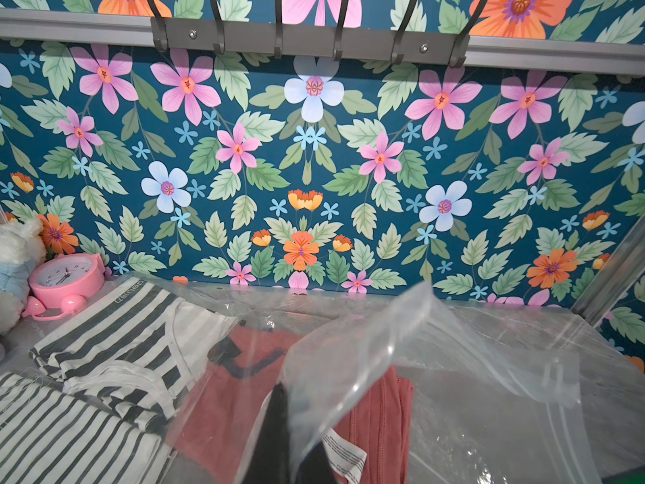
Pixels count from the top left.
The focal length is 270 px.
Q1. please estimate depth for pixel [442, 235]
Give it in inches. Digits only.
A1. 20.5

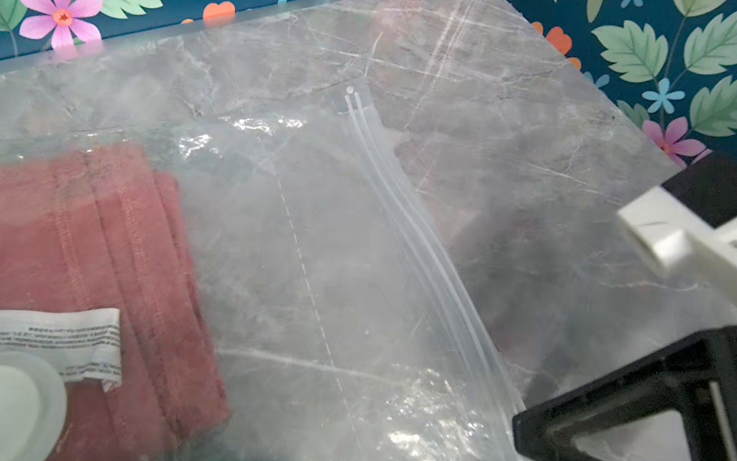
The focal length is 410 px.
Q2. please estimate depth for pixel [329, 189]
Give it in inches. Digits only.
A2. 11.5

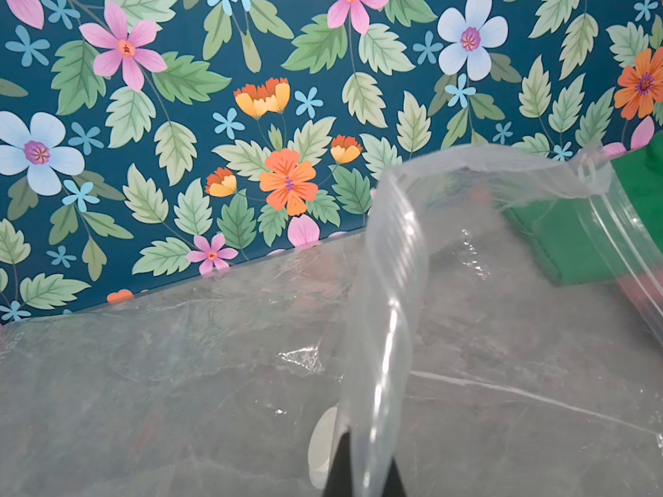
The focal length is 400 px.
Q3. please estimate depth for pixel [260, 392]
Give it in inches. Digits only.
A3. 13.9

